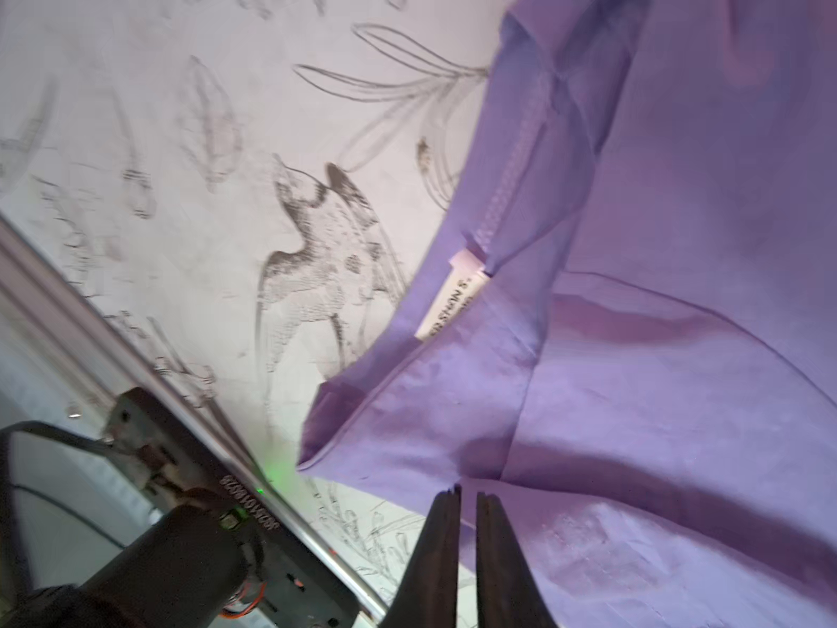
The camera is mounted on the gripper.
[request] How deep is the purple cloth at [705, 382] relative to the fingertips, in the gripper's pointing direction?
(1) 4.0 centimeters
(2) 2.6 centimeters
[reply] 1
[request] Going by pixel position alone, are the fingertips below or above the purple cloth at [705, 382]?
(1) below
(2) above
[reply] 1
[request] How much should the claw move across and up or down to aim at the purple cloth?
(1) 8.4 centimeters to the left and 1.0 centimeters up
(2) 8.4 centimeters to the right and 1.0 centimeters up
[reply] 2
